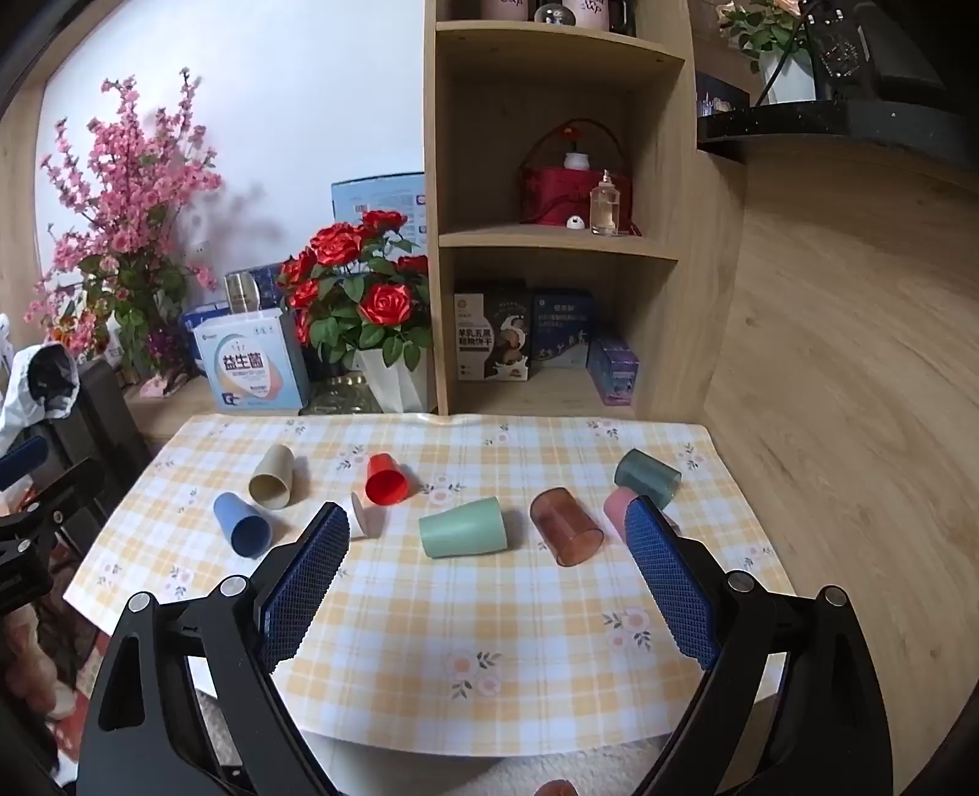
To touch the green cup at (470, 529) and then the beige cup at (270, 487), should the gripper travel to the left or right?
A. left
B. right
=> A.
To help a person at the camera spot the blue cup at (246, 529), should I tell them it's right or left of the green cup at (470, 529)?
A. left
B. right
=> A.
